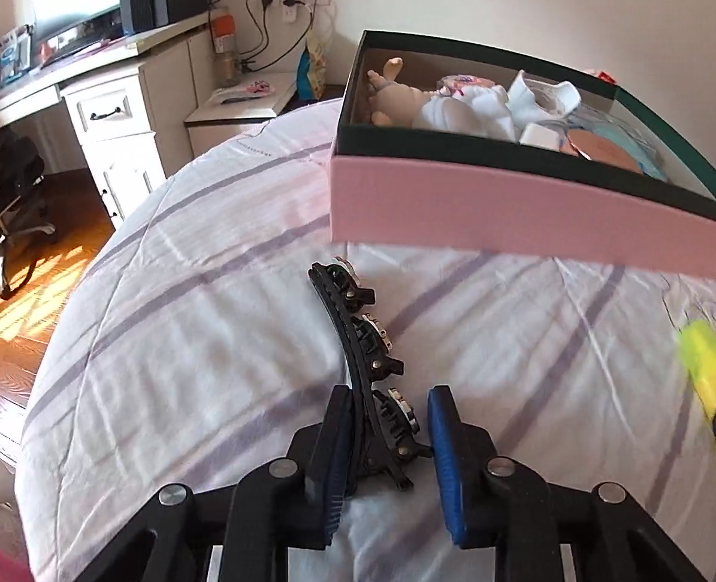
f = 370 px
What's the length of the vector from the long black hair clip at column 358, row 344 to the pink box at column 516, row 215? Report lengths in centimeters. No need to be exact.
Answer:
9 centimeters.
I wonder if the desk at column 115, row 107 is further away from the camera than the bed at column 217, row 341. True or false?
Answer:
True.
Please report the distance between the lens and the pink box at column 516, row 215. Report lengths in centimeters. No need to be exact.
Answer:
15 centimeters.
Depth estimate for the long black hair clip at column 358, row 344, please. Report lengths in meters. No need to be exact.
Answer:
0.12 meters.
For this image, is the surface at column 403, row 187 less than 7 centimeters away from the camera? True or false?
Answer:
False.
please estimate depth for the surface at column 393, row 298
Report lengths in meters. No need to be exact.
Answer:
0.15 meters.
